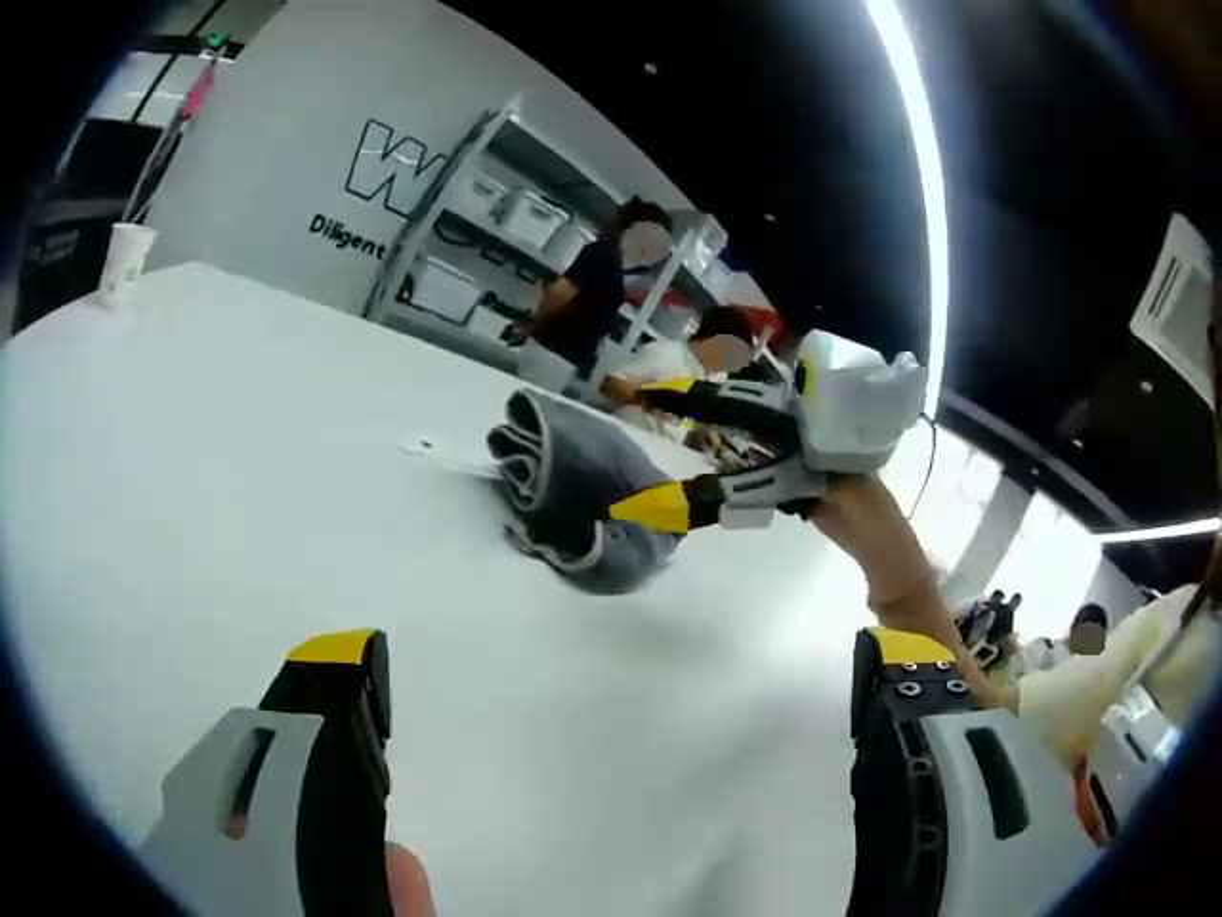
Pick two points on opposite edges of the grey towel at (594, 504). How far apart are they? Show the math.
Physical size ≈ 18.4 cm
Endpoints: (489, 436), (671, 553)
Apparent size = √((671 − 489)² + (553 − 436)²) = 216 px
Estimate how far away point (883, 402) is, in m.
0.187
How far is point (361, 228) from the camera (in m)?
1.704
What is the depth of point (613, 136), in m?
2.332
